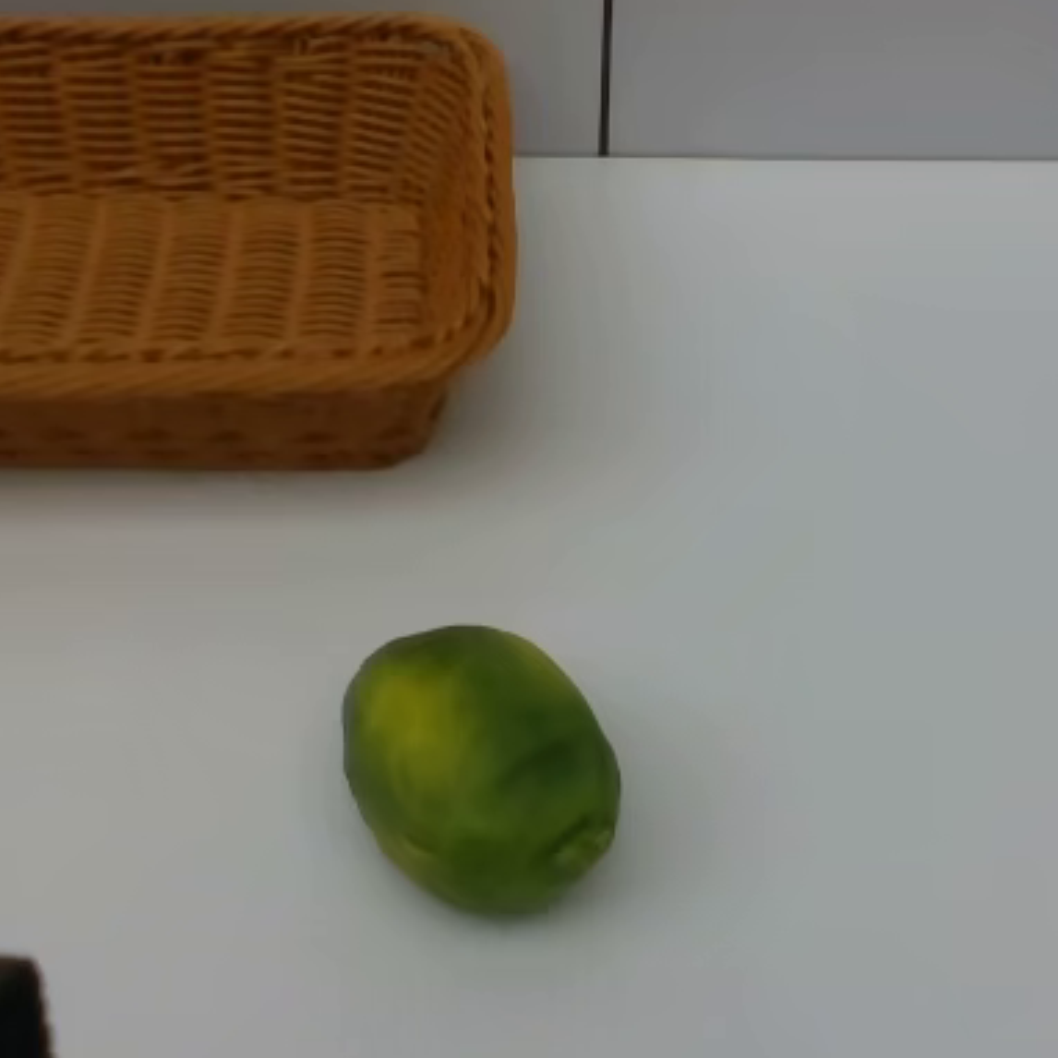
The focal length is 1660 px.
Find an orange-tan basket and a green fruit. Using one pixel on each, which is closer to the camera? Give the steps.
Orange-tan basket: pixel (84, 272), depth ≈ 59.3 cm
Green fruit: pixel (483, 768), depth ≈ 39.2 cm
Compare the depths: 39.2 < 59.3
Answer: green fruit
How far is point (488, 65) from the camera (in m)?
0.597
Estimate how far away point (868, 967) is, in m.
0.420
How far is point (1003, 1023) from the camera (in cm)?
41.1
